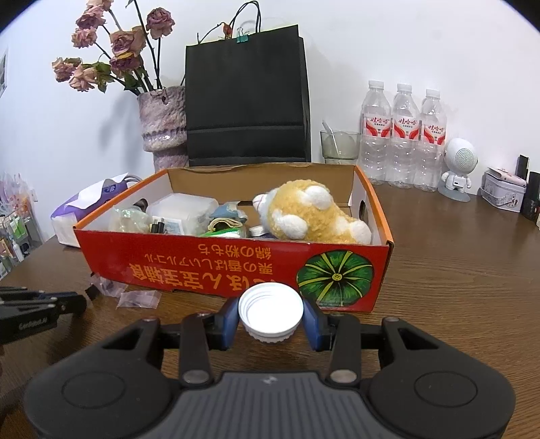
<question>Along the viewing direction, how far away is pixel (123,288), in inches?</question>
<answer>9.6 in or so.</answer>
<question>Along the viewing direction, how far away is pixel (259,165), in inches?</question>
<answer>14.9 in or so.</answer>
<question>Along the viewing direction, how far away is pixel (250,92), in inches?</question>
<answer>16.5 in or so.</answer>
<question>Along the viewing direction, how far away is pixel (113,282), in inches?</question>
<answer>9.9 in or so.</answer>
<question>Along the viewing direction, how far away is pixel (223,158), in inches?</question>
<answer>19.6 in or so.</answer>
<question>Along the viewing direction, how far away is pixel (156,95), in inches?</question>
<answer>17.5 in or so.</answer>
